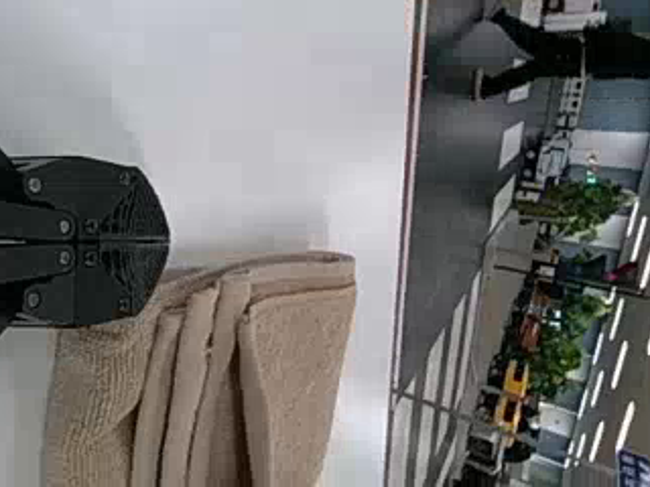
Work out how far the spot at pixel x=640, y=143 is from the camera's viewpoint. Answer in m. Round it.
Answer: 11.6
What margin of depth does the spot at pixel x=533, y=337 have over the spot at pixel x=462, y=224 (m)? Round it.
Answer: 5.5
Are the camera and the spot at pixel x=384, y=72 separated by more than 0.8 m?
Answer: no
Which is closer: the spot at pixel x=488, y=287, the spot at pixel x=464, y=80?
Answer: spot at pixel x=464, y=80
